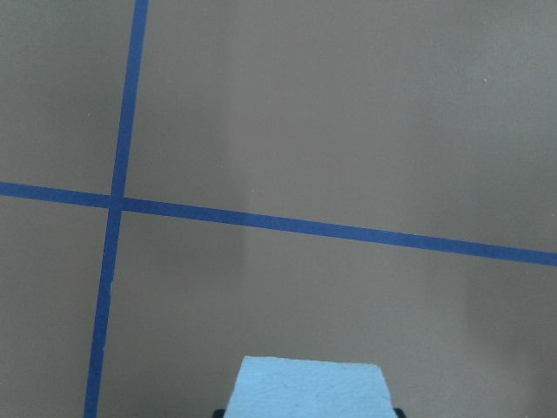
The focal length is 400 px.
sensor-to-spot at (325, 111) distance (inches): 12
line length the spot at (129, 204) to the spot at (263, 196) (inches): 4
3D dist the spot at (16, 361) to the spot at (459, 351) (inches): 13
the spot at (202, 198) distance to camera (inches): 12
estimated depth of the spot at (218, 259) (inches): 12
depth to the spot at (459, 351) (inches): 12
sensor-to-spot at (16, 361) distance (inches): 12
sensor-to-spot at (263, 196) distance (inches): 12
